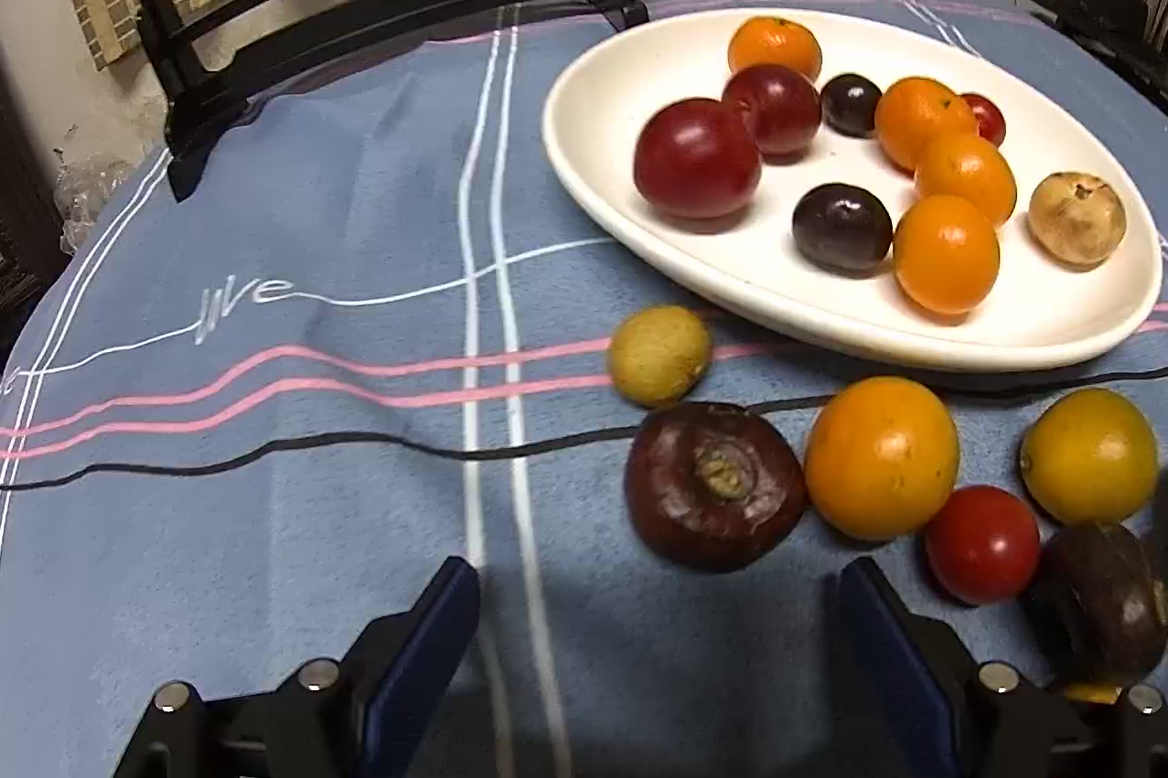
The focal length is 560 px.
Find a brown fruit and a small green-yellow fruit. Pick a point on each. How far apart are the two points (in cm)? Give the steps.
Brown fruit: at (1077, 218), depth ≈ 15.3 cm
Small green-yellow fruit: at (659, 355), depth ≈ 14.1 cm
Offset across the image ≈ 16.2 cm
Depth offset = 15.3 - 14.1 = 1.2 cm
Distance = sqrt(offset across the image^2 + depth offset^2) = sqrt(16.2^2 + 1.2^2) = 16.2 cm
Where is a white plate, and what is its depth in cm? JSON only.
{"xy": [839, 317], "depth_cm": 12.3}
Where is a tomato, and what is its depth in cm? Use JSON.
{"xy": [981, 547], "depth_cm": 10.5}
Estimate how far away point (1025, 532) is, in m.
0.104
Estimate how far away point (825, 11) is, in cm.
30.7
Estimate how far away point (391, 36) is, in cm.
30.4
